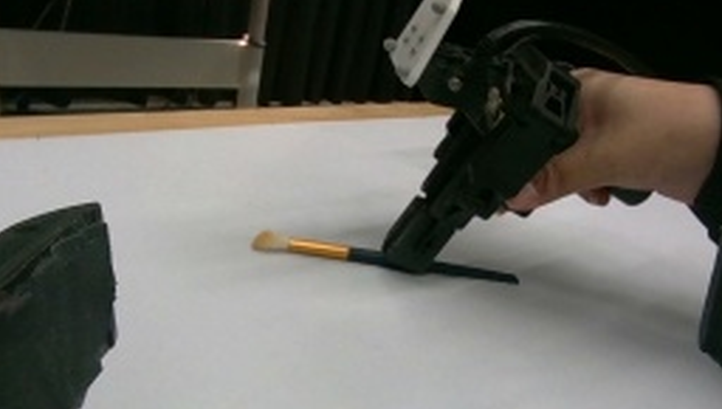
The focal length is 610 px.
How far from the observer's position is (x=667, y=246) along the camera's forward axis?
1.602 feet

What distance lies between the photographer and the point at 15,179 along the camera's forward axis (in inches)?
14.53

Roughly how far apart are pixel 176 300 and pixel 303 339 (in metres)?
0.07

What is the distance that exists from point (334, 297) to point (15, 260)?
0.862ft

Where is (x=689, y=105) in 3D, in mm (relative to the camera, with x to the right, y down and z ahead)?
(164, -49, 308)

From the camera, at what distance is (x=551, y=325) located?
0.34 metres

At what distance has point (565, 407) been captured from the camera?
0.929 feet

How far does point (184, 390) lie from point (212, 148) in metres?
0.27

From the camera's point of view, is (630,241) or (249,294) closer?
(249,294)

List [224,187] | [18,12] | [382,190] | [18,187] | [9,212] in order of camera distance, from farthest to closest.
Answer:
1. [18,12]
2. [382,190]
3. [224,187]
4. [18,187]
5. [9,212]

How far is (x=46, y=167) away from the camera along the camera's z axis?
0.39m

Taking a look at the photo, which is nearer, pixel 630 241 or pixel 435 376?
pixel 435 376

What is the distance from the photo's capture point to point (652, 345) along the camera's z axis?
1.145 feet

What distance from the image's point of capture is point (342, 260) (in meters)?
0.36

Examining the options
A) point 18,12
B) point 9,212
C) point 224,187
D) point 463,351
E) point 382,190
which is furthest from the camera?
point 18,12

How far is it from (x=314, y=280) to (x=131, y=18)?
1.92m

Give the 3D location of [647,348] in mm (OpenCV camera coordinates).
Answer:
(161, 81, 346)

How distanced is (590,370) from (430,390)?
95 millimetres

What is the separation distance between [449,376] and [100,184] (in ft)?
0.81

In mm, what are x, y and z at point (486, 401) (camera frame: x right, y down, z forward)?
(56, 89, 275)

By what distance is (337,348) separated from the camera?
11.31 inches

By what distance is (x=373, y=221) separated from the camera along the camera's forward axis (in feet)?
1.38

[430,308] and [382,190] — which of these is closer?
[430,308]
